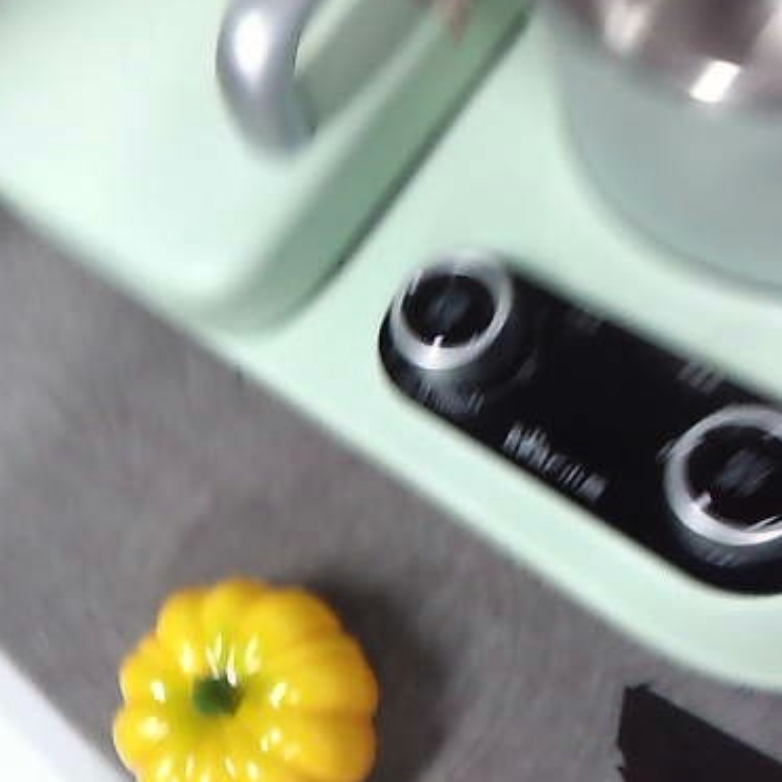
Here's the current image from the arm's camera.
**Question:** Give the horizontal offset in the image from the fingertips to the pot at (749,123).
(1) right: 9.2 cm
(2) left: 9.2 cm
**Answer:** 1

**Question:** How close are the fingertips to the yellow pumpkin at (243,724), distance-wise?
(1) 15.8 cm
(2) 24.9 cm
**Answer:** 1

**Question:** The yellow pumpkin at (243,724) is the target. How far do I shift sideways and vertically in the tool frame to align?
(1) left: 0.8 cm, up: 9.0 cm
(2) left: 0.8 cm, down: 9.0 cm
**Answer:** 2

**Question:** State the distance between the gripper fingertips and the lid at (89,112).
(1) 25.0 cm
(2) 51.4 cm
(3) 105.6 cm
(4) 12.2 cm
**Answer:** 1

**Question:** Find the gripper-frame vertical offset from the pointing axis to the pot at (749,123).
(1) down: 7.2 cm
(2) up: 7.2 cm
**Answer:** 2

